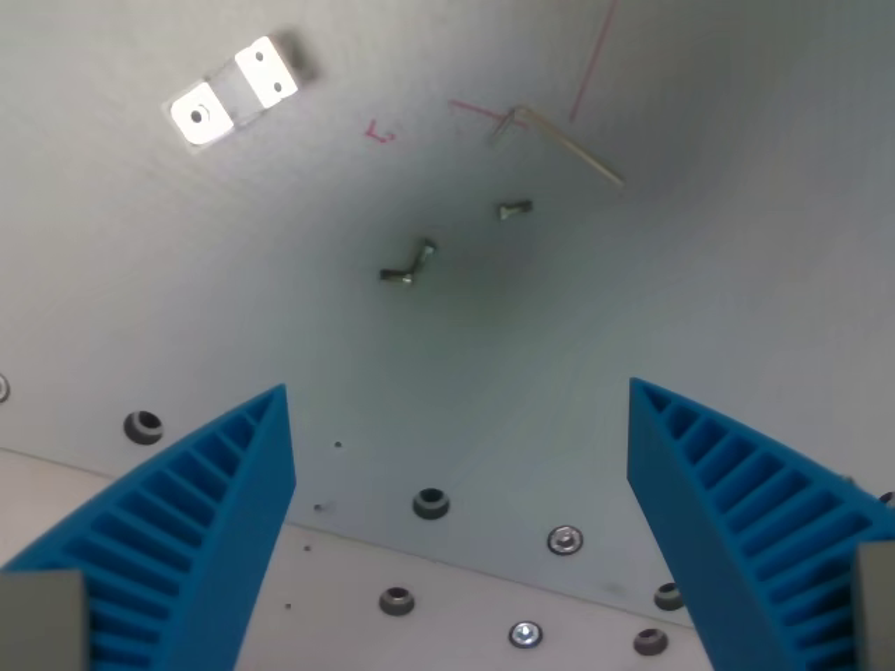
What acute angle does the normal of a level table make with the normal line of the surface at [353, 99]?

0 deg.

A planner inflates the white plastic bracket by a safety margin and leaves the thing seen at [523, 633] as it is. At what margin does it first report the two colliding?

0.277 metres.

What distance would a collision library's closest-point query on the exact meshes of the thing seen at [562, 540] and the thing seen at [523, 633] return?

0.042 metres.

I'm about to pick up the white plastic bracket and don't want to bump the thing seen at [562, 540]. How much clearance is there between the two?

0.237 metres.

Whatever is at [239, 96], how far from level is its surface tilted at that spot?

22 deg.

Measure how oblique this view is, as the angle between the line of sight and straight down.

21 deg.

